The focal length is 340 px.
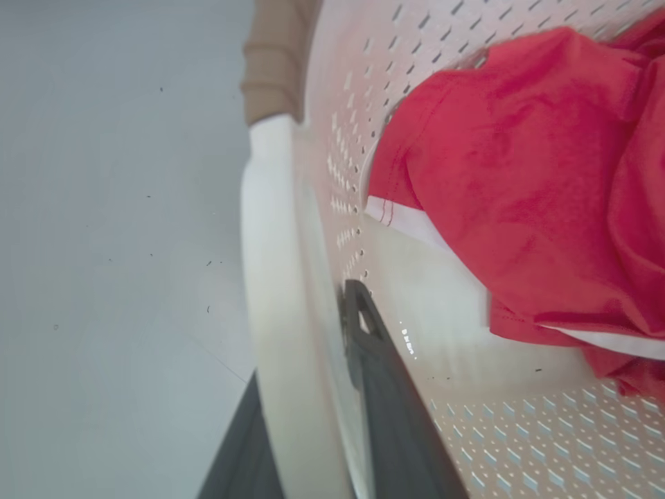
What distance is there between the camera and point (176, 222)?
0.20 meters

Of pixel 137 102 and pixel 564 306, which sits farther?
pixel 137 102

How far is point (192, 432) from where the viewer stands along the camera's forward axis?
0.712 feet

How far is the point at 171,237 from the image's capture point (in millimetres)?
204

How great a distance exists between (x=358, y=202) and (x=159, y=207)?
0.12 m

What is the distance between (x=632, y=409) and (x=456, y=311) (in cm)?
11.0

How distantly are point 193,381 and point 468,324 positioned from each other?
0.17 meters

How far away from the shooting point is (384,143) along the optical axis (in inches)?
7.11

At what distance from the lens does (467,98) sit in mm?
170

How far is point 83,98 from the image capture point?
19.4 centimetres

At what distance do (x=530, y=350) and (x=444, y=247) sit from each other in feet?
0.28

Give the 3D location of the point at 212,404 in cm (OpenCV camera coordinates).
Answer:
(-7.7, 9.9, 21.5)

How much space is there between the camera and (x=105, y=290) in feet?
0.68

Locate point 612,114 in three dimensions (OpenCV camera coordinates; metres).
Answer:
(0.131, -0.064, 0.156)

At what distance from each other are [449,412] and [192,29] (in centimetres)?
26.4

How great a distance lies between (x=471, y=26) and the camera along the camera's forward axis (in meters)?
0.14

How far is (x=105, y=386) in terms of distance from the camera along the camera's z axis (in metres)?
0.21

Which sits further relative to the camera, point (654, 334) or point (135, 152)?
point (135, 152)

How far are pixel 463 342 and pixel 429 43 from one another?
0.525ft

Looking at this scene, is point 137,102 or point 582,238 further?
point 137,102

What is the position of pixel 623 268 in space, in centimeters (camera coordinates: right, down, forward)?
(14.4, 0.9, 16.3)
